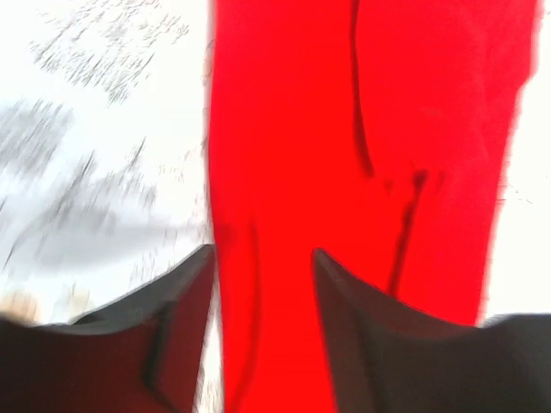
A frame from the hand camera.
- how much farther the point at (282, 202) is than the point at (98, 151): 36 mm
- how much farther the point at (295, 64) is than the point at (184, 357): 104 mm
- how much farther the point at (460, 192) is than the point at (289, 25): 73 mm
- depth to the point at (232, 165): 197 mm
